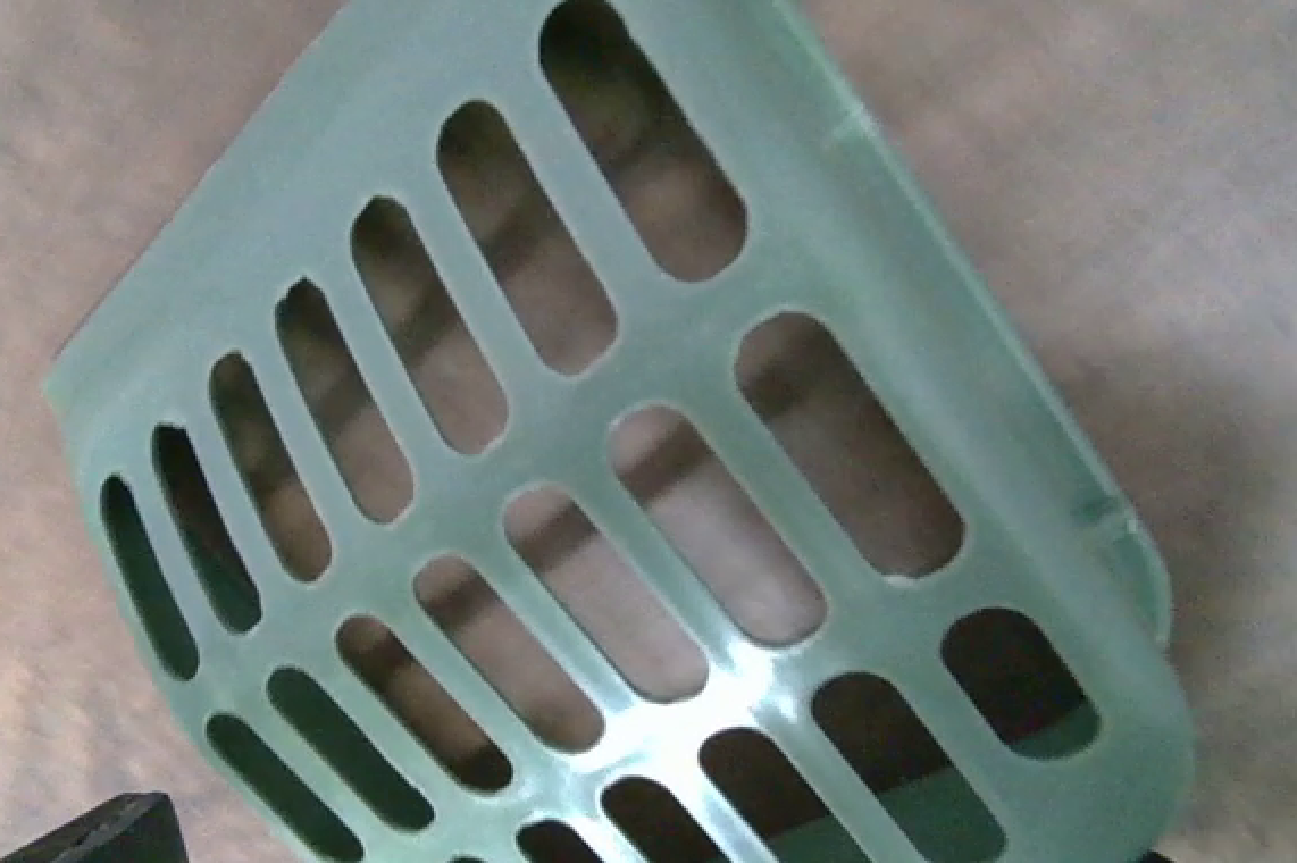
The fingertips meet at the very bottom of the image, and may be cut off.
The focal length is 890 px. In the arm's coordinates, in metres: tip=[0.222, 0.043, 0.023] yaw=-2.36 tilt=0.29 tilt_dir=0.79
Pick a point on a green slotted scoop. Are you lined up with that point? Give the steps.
Green slotted scoop: at (639, 743)
Where the gripper would land: (580, 846)
Gap right in the picture ≈ 0.007 m
Gap up in the picture ≈ 0.021 m
Picture right, in the arm's axes = (cos(yaw), sin(yaw)) = (cos(-2.36), sin(-2.36)) = (-0.710, -0.704)
Picture up, in the arm's axes = (-sin(yaw), cos(yaw)) = (0.704, -0.710)
Move = gap right · picture right + gap up · picture up = 0.007 · (-0.710, -0.704) + 0.021 · (0.704, -0.710) = (0.010, -0.020) m
New position = tip + move = (0.222, 0.043) + (0.010, -0.020) = (0.232, 0.023) m
Distance to move = √(0.010² + (-0.020)²) = 0.022 m
Lined up (within 0.02 m)? 0.022 ≥ 0.02, so no
